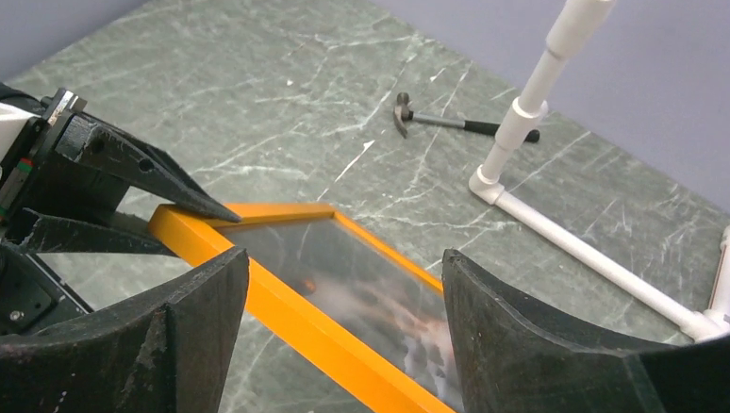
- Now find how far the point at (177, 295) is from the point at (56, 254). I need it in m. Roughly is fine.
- That's roughly 0.54 meters.
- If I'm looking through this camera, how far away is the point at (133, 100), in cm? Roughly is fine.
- Its depth is about 63 centimeters.
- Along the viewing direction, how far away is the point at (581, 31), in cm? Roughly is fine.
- Approximately 36 centimeters.
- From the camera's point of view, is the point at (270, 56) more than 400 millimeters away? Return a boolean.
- True
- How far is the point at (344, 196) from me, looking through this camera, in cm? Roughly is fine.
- 60 centimeters.
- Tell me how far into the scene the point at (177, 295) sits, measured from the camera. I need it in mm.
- 95 millimeters.
